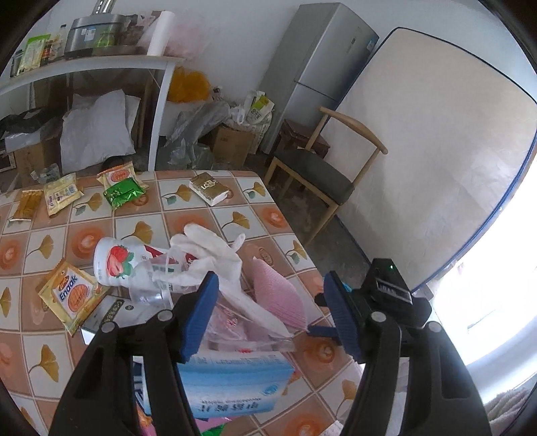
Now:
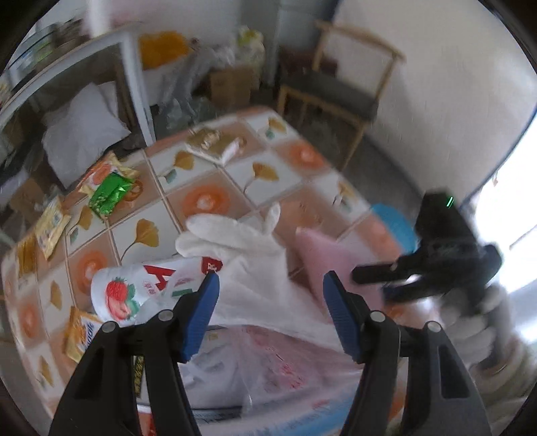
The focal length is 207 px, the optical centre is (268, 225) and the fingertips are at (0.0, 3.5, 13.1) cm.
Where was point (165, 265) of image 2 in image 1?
[159, 249]
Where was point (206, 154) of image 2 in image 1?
[202, 193]
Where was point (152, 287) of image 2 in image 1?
[146, 259]
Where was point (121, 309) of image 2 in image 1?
[116, 267]
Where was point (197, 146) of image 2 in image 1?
[198, 185]
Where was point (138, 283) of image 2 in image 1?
[137, 253]
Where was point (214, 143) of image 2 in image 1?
[210, 187]
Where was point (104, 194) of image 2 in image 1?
[120, 190]
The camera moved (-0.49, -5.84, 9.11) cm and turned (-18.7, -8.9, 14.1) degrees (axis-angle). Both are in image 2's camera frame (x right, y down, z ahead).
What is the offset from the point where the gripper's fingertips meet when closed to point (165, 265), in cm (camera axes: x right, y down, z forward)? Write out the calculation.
Match in image 1: (159, 249)
Lens distortion: large, but it has little effect on this depth
Corrected for the turn = (159, 249) rotated by (18.7, 8.9, -14.1) degrees = (198, 203)
Parallax in y = 203 - 265 = -62 px
Pixels from centre = 203 - 225 = -22 px
Depth = (focal length * move down - pixels from centre * move ahead) / parallax = (207 * (-5.84) - (-22) * 9.11) / (-62) = (-1208.88 - (-200.42)) / (-62) = -1008.46 / (-62) = 16.3 cm
Right of the camera: about -9.0 cm
Down from the camera: about 3.6 cm
From the fingertips = (right, down, depth) - fingertips = (-9.0, 3.6, 16.3) - (0.0, 3.5, 13.1) = (-9.0, 0.1, 3.2) cm
Between the fingers? no
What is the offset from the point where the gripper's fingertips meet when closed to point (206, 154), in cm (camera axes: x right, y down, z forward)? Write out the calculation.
Match in image 1: (202, 193)
Lens distortion: too large to triangulate
Depth: about 30.5 cm
Right of the camera: about -9.8 cm
Down from the camera: about -11.3 cm
From the fingertips = (right, down, depth) - fingertips = (-9.8, -11.3, 30.5) - (0.0, 3.5, 13.1) = (-9.8, -14.8, 17.4) cm
Between the fingers? no
